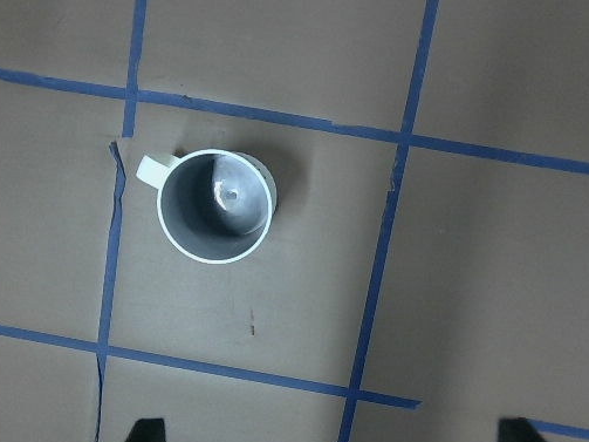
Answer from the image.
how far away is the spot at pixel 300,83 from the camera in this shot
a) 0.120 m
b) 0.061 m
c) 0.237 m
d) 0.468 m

d)

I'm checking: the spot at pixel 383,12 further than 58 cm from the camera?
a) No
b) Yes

a)

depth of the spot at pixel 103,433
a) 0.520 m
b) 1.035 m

a)

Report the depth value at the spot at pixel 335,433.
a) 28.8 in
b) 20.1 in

b)

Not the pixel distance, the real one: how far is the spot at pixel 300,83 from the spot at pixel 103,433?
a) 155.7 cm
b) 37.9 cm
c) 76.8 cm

b)

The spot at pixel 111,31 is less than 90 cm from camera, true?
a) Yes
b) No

a)

